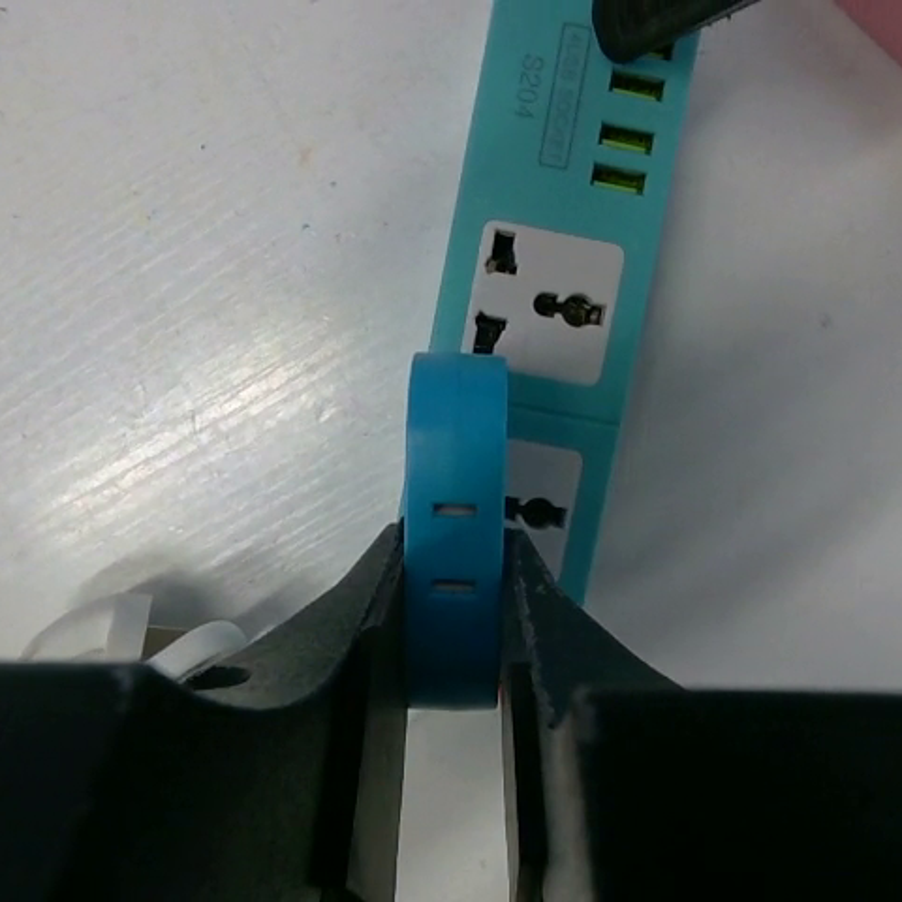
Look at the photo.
[INFO] TCP to the power strip at <575, 132> along tool axis: 3.2 inches
[INFO] side shift to align with the power strip at <575, 132>: 0.9 inches to the right
